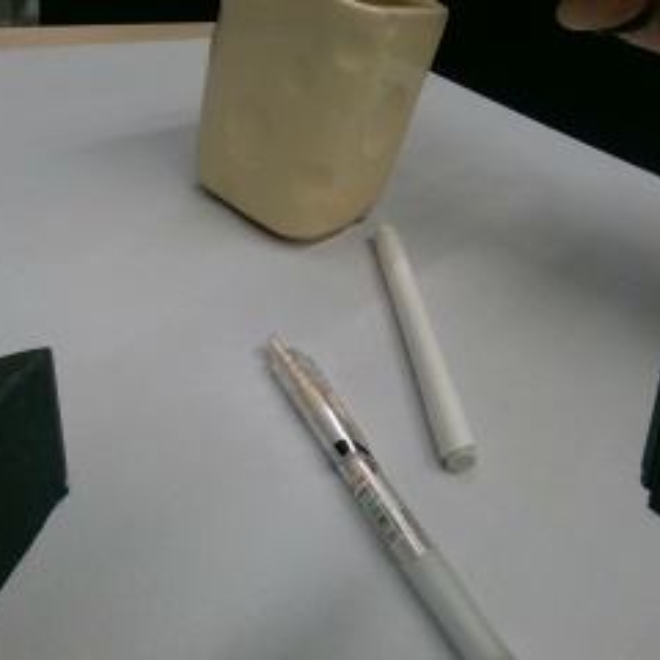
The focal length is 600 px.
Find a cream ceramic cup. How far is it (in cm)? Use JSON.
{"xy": [317, 67], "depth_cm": 23.5}
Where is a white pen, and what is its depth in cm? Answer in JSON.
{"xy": [438, 587], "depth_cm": 16.3}
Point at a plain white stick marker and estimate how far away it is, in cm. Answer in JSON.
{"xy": [435, 383], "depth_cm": 22.4}
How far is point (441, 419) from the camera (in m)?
0.212
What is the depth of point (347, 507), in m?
0.187
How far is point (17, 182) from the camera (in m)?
0.276
